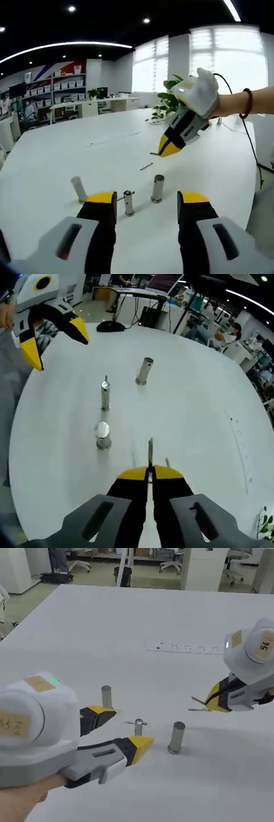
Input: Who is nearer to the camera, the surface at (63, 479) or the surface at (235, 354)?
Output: The surface at (63, 479)
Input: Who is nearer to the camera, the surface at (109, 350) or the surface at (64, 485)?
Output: The surface at (64, 485)
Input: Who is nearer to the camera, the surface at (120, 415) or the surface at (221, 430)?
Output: The surface at (120, 415)
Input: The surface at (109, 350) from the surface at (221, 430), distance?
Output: Approx. 385 mm
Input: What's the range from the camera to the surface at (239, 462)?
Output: Approx. 226 mm
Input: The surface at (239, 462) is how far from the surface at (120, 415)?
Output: Approx. 346 mm
